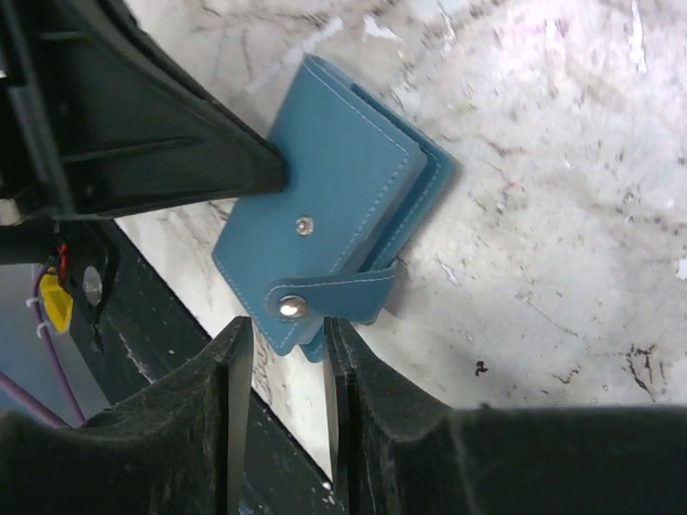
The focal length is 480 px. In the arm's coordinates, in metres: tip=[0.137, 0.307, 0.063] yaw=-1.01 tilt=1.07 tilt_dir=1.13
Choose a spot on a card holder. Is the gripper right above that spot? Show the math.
Card holder: at (312, 239)
Going straight down, the gripper lands at: (371, 312)
Error right in the picture ≈ -0.020 m
Error up in the picture ≈ 0.028 m
Picture right, in the arm's axes = (cos(yaw), sin(yaw)) = (cos(-1.01), sin(-1.01)) = (0.532, -0.847)
Picture up, in the arm's axes = (-sin(yaw), cos(yaw)) = (0.847, 0.532)
Move = error right × picture right + error up × picture up = -0.020 × (0.532, -0.847) + 0.028 × (0.847, 0.532) = (0.013, 0.032) m
Target = tip + move = (0.137, 0.307) + (0.013, 0.032) = (0.150, 0.339) m
Distance to move = √(0.013² + 0.032²) = 0.035 m
Lined up (within 0.02 m)? 0.035 ≥ 0.02, so no
